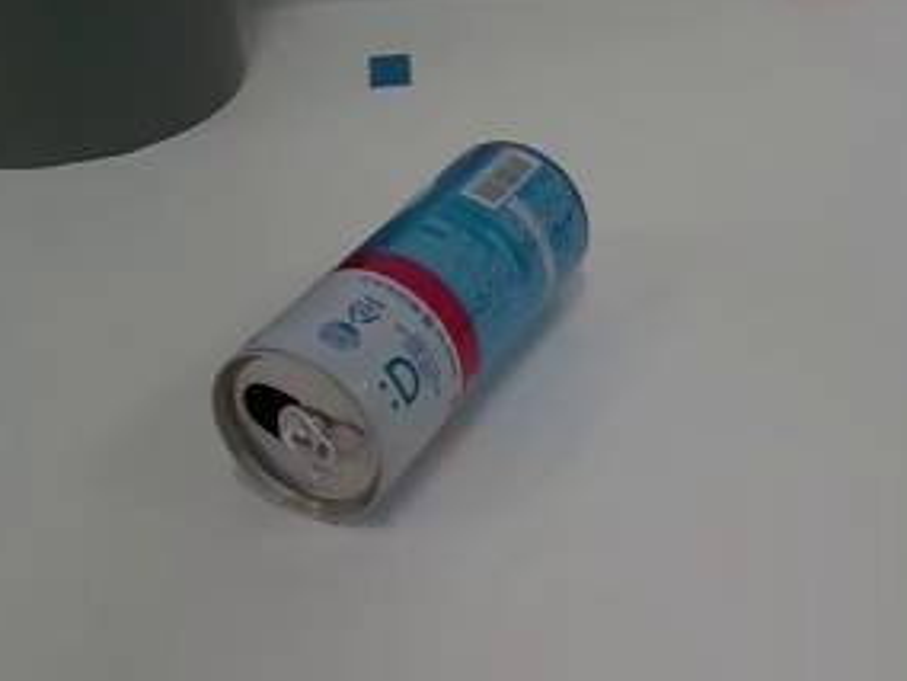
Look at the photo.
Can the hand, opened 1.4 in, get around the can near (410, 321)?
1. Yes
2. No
2
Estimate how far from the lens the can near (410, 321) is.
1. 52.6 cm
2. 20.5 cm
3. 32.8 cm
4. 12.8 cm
3
